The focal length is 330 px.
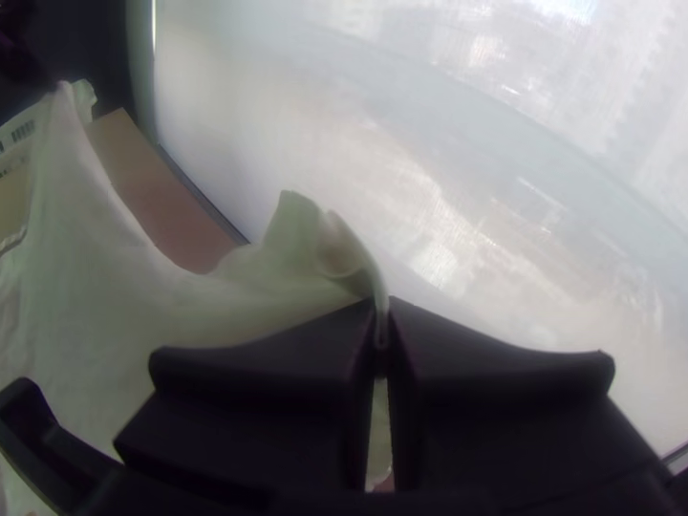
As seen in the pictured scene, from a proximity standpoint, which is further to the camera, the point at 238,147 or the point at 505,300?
the point at 238,147

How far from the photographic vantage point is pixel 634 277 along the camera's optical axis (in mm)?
279

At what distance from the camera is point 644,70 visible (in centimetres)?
17.5

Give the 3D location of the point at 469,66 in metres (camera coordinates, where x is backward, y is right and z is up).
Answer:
(-0.305, 0.138, 0.215)

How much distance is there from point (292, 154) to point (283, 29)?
0.792ft

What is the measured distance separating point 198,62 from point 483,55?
713 mm

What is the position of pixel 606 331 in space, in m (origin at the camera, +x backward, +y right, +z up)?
(-0.338, 0.353, -0.115)

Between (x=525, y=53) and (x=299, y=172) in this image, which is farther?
(x=299, y=172)

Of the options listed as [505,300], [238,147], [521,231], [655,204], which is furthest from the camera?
[238,147]

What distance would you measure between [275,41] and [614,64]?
1.703 feet

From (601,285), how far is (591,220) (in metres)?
0.093

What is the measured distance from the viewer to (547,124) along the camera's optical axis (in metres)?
0.281

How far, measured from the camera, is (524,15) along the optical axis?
0.232 metres

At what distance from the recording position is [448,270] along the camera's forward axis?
0.497 metres

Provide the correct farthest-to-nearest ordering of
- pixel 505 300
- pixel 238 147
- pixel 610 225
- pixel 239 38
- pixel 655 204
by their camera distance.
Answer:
pixel 238 147, pixel 239 38, pixel 505 300, pixel 610 225, pixel 655 204

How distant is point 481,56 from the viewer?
0.289 m

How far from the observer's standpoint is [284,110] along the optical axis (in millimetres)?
562

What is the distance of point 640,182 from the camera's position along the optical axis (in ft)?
0.764

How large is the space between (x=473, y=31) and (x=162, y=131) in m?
1.140

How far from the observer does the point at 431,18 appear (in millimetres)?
300

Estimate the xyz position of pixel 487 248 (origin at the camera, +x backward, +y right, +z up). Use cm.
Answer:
(-42.6, 19.9, 1.0)

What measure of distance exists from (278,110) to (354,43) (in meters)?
0.234

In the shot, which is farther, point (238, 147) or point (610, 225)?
point (238, 147)
